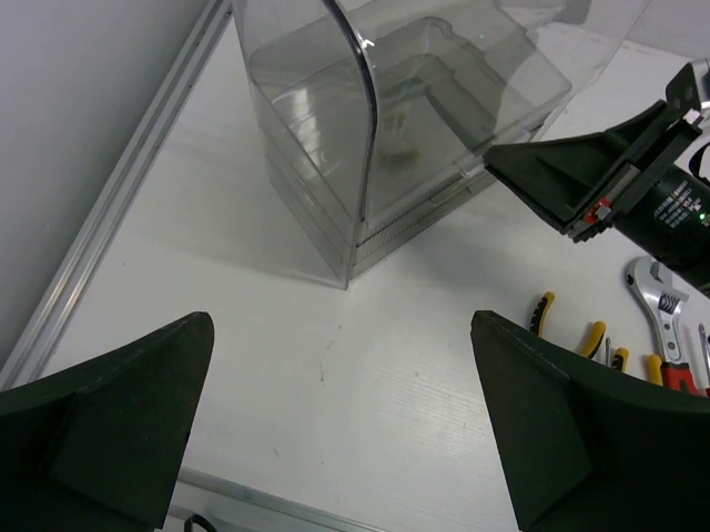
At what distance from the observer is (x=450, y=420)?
1.421ft

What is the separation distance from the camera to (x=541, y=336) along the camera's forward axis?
461mm

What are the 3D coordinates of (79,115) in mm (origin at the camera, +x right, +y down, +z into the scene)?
(-332, -186, 510)

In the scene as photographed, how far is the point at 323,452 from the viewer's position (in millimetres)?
416

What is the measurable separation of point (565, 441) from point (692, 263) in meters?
0.280

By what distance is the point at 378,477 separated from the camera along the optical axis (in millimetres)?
412

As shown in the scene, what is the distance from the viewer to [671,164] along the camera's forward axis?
27.6 centimetres

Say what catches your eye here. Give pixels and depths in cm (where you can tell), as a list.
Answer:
- wrench (661, 310): 48.3 cm
- box (322, 144)

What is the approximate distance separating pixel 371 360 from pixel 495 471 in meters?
0.161

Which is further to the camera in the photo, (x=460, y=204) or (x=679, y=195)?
(x=460, y=204)

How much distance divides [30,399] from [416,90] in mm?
456

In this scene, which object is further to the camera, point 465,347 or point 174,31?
point 174,31

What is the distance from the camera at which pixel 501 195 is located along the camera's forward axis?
0.521 meters

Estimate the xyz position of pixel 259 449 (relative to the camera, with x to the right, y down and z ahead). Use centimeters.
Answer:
(-9.5, 17.0, 41.4)

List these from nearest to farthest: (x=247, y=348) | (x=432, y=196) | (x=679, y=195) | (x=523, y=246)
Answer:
(x=679, y=195) < (x=432, y=196) < (x=247, y=348) < (x=523, y=246)

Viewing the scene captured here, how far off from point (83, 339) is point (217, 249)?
0.161 metres

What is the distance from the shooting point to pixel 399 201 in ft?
1.139

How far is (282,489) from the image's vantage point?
0.404m
